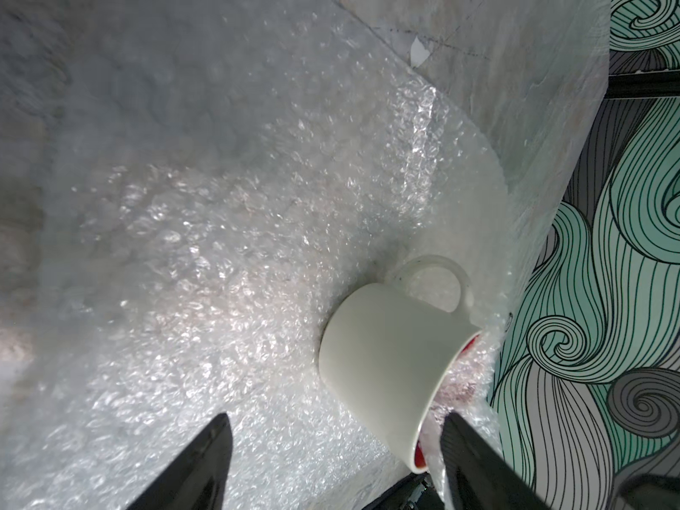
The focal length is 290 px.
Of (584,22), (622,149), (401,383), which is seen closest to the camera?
(401,383)

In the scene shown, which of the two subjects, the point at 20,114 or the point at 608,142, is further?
the point at 608,142

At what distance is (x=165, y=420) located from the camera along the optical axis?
136 millimetres

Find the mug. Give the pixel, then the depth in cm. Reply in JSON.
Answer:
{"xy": [389, 352], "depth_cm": 16.4}

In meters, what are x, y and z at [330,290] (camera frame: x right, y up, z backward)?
(-0.006, -0.022, -0.189)

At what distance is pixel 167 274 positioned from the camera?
0.390 ft

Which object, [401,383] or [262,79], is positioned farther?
[401,383]

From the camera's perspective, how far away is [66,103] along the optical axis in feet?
0.285

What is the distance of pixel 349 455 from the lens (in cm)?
27.1

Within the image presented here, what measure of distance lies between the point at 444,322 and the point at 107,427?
0.170 meters

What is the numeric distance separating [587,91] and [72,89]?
2.268ft

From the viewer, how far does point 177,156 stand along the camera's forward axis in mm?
110

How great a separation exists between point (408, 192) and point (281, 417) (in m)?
0.174

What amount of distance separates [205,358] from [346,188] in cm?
11.5

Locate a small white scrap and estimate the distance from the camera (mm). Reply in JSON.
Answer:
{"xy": [417, 50], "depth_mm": 185}

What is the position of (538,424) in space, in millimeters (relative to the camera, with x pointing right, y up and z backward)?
(449, -359, -645)

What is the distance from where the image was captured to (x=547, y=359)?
2.126ft

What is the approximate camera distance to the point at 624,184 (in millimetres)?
587

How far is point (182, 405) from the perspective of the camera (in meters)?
0.140
